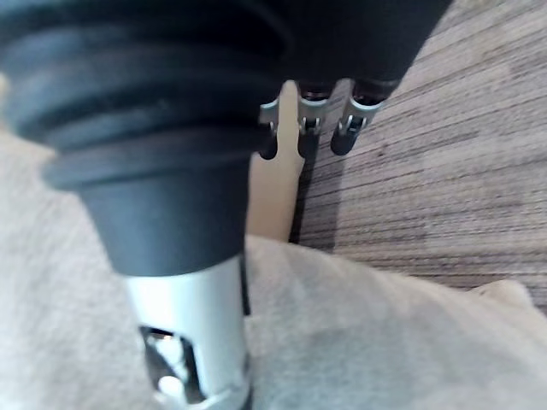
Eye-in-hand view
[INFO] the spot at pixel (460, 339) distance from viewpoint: 7.6 cm
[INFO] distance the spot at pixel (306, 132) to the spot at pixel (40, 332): 16.1 cm
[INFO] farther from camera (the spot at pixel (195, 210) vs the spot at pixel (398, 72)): The spot at pixel (398, 72)
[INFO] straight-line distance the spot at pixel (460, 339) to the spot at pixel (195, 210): 8.5 cm
